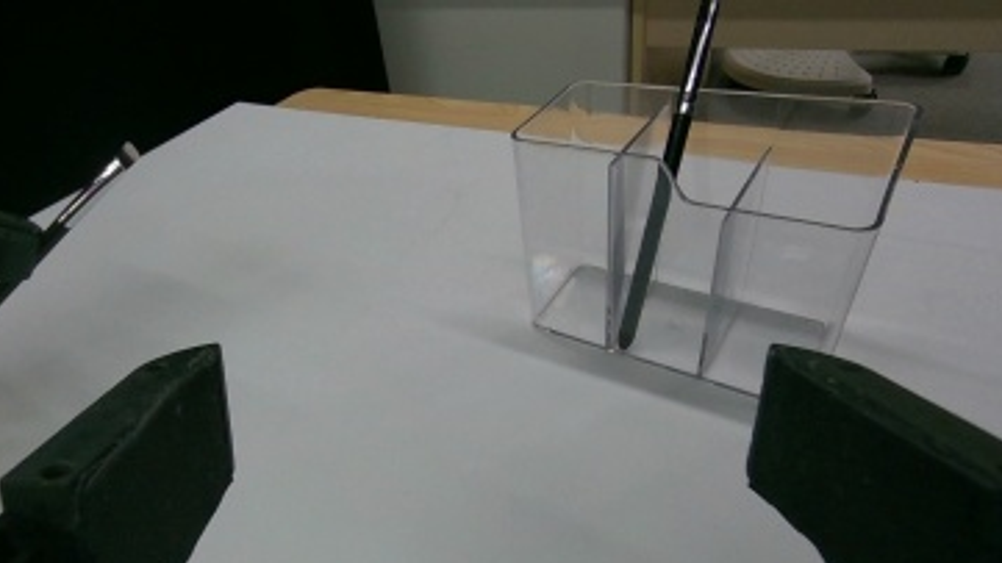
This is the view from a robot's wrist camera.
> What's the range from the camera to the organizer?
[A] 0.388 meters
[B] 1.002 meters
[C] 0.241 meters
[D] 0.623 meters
[C] 0.241 meters
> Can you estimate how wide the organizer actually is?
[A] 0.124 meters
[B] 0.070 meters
[A] 0.124 meters
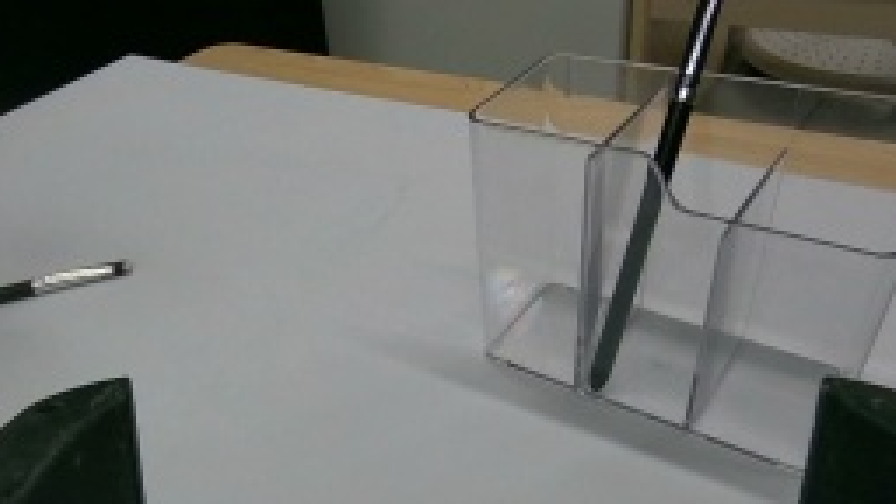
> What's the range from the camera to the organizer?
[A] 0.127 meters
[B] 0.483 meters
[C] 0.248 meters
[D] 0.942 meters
[C] 0.248 meters
